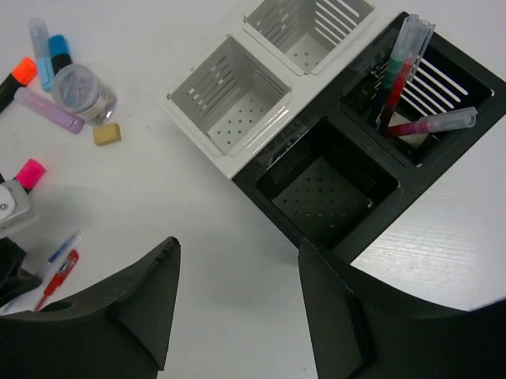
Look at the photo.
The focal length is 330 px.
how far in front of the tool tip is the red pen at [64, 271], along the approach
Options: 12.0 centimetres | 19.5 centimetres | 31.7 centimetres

12.0 centimetres

